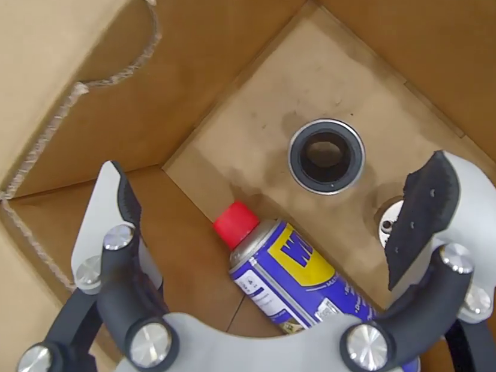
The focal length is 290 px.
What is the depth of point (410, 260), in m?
0.082
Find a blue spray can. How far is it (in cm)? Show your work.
Position in the image: (282, 270)
Endpoints: (257, 306), (314, 249)
Apparent size = √((314 - 257)² + (306 - 249)²) = 81 px
Actual size ≈ 6.1 cm
Depth = focal length × actual size / apparent size = 290 × 6.1 / 81 = 21.8 cm
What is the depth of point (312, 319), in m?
0.207
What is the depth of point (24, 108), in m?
0.128
